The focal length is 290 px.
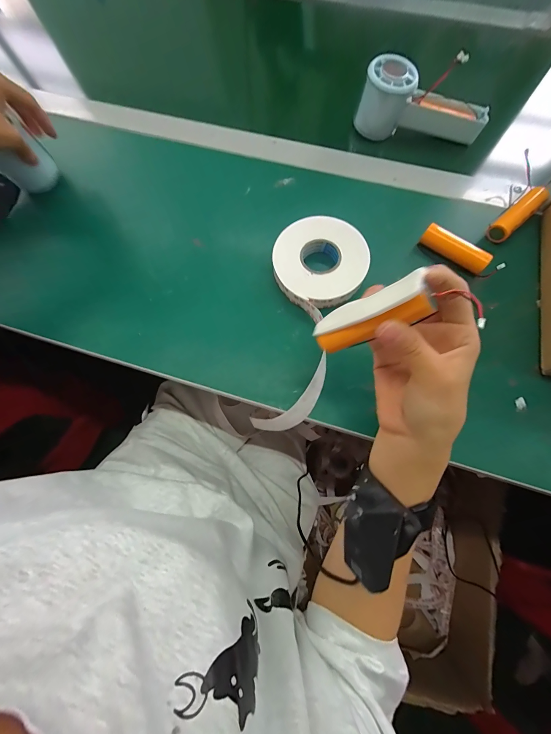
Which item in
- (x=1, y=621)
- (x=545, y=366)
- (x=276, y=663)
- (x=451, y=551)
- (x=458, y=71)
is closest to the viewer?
(x=1, y=621)

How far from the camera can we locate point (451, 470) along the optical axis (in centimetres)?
70.8

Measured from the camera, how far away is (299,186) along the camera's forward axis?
371mm

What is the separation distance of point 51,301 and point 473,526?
2.955ft

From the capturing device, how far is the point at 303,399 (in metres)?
0.274

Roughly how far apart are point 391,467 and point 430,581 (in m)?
0.600

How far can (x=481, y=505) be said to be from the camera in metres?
0.629

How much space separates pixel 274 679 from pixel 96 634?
11.9cm

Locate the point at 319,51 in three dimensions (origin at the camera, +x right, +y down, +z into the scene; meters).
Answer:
(0.111, -0.807, 0.746)

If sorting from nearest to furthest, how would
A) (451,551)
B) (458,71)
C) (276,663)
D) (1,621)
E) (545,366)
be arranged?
1. (1,621)
2. (276,663)
3. (545,366)
4. (458,71)
5. (451,551)

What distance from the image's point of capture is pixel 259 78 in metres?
0.881

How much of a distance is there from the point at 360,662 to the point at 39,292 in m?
0.523

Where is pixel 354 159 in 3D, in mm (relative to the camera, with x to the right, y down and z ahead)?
(102, -269, 378)

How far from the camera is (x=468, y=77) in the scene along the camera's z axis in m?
0.565

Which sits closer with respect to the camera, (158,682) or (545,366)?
(158,682)

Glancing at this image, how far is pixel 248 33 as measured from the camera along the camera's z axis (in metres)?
0.752

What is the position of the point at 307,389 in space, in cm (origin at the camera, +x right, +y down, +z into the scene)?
(3.0, 2.1, 27.2)

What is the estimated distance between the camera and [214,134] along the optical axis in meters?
0.397

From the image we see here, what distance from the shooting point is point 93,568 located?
187mm

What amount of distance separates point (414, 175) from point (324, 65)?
27.29 inches

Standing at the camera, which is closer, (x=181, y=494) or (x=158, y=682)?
(x=158, y=682)

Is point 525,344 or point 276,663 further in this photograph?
point 525,344

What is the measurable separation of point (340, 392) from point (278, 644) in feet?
0.663
